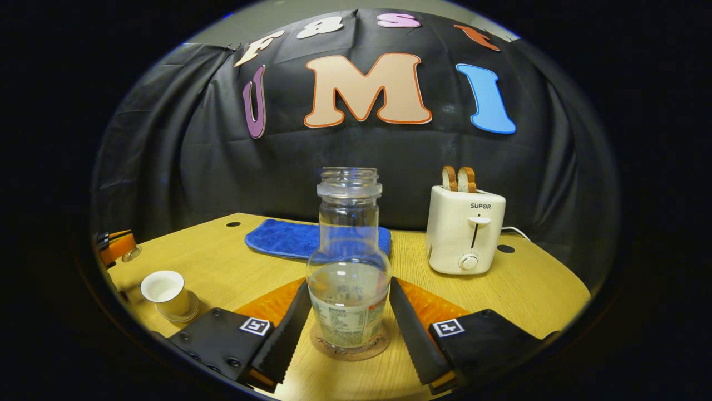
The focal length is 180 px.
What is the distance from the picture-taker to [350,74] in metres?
0.35

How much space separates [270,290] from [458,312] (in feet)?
0.75

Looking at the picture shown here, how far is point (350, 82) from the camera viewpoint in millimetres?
356

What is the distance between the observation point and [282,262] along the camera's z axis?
0.28 metres

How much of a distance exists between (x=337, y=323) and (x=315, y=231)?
284mm

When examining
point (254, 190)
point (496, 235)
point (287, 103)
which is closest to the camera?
point (496, 235)

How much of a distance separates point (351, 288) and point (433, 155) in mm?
380

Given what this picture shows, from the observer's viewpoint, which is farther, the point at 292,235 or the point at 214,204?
the point at 214,204

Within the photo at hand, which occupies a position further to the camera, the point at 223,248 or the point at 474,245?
the point at 223,248

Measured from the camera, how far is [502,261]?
24.4 cm

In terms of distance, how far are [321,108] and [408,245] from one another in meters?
0.44

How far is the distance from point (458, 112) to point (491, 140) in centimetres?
11.2

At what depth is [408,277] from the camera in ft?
0.81

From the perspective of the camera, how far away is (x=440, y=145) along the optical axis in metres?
0.36

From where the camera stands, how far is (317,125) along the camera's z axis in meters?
0.41

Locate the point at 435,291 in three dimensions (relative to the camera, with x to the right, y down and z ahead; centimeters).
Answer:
(11.1, 13.6, 20.4)

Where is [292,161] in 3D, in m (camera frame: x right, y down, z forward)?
(-0.182, -0.140, 0.470)

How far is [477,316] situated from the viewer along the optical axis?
61 mm

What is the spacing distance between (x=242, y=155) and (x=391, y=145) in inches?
20.02

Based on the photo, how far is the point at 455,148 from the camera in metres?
0.35

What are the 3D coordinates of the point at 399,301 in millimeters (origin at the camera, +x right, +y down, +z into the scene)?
(31, 79, 108)

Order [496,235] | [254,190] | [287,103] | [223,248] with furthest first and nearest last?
1. [254,190]
2. [287,103]
3. [223,248]
4. [496,235]

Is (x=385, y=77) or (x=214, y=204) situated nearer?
(x=385, y=77)
